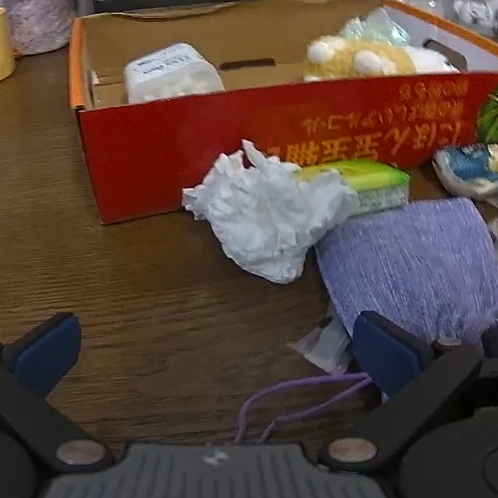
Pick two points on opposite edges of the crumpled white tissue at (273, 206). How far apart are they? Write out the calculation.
Real span: about 6.0 cm
Edge pixels: (218, 158), (315, 243)
Apparent span = sqrt((315 - 218)^2 + (243 - 158)^2) = 129 px
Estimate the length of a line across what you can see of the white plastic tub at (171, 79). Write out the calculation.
Real span: about 6.6 cm
Edge pixels: (123, 78), (212, 65)
Apparent span = sqrt((212 - 123)^2 + (78 - 65)^2) = 90 px
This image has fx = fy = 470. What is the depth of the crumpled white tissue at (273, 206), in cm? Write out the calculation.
Depth = focal length * real span / apparent span = 470 * 6.0 / 129 = 21.9 cm
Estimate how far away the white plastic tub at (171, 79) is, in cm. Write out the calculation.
Depth = focal length * real span / apparent span = 470 * 6.6 / 90 = 34.5 cm
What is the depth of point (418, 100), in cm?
26.4
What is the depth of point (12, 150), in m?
0.340
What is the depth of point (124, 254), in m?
0.239
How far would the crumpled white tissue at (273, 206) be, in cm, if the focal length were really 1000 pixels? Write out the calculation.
Depth = focal length * real span / apparent span = 1000 * 6.0 / 129 = 46.5 cm
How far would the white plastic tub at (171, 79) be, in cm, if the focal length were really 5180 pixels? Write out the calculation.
Depth = focal length * real span / apparent span = 5180 * 6.6 / 90 = 379.9 cm
